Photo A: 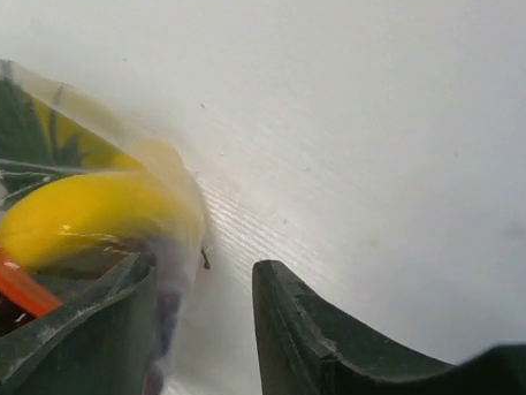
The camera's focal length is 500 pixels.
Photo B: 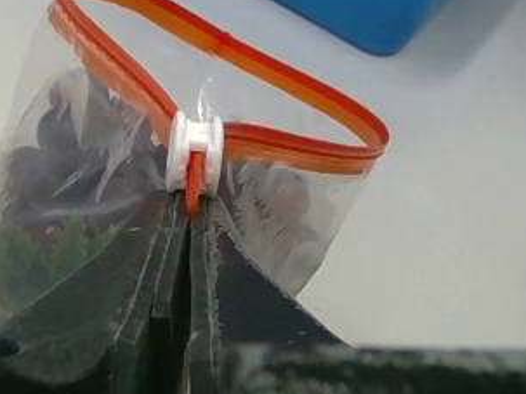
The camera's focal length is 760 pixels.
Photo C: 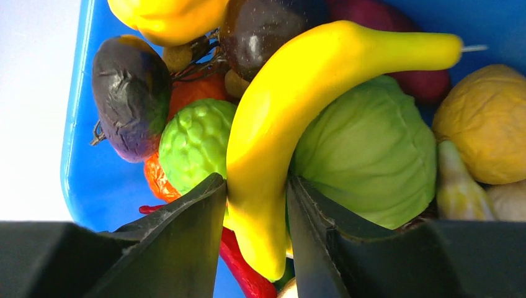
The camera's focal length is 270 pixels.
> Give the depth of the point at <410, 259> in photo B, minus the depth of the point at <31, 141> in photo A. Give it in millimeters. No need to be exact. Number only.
244
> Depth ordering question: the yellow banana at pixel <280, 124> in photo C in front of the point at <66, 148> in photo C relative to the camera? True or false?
True
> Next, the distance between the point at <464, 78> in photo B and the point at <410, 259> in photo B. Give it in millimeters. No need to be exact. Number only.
205
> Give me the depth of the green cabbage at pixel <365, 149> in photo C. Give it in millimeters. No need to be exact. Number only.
121
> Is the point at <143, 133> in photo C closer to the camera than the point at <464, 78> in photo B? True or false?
True
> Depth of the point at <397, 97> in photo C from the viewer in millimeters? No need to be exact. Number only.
133
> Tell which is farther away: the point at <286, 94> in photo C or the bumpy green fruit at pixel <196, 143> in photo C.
bumpy green fruit at pixel <196, 143> in photo C
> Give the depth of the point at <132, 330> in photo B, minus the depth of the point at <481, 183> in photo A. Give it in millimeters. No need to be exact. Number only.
-319
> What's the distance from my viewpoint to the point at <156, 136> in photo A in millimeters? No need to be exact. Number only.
428
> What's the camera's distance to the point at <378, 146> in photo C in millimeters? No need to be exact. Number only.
121
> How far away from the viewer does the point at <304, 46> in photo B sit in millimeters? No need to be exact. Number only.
598
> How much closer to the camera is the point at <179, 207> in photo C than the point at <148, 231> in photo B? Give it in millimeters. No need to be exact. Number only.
27
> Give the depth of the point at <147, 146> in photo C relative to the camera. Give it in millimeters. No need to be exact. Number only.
169
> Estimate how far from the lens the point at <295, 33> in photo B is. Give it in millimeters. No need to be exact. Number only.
607
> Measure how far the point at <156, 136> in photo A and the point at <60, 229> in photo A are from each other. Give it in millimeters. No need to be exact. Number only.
225
